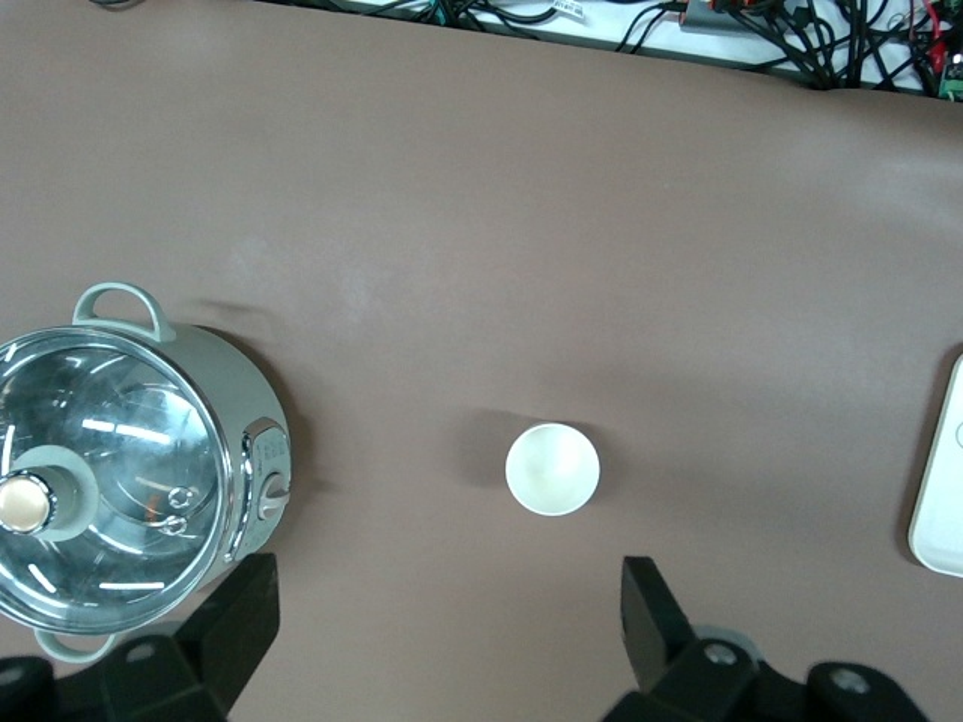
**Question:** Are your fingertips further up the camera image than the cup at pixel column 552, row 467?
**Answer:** No.

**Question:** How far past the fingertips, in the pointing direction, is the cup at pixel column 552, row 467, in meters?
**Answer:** 0.327 m.

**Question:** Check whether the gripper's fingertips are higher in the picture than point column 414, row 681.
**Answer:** Yes.

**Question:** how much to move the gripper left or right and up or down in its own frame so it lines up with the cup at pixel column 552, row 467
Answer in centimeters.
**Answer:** 6.6 cm right and 5.1 cm down.

